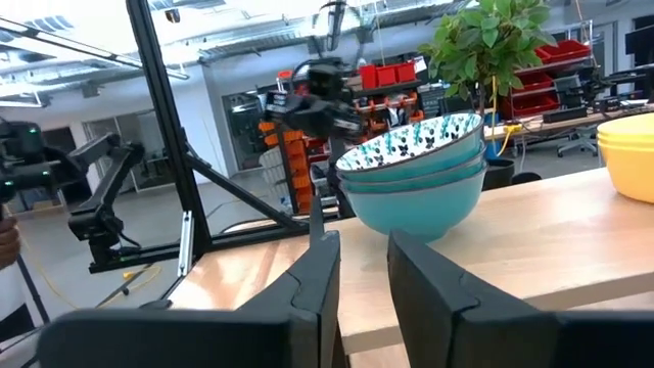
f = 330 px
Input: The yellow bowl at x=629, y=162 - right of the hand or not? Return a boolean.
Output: True
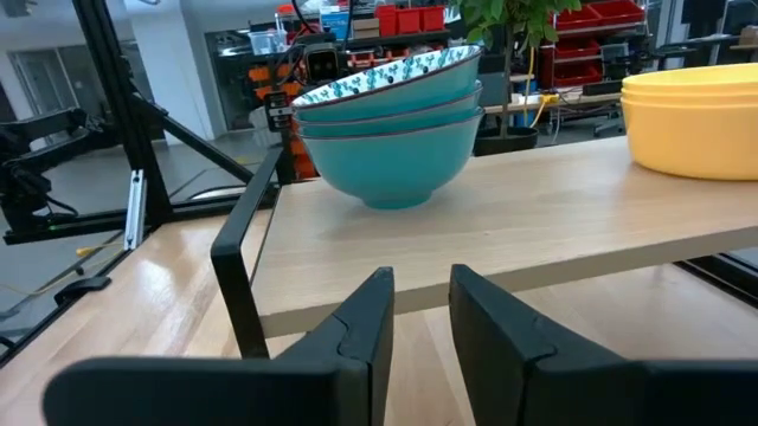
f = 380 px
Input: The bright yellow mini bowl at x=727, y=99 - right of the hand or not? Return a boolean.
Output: True
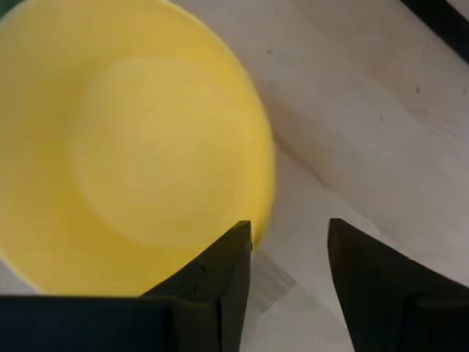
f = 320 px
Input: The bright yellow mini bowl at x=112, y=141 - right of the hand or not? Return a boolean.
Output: False
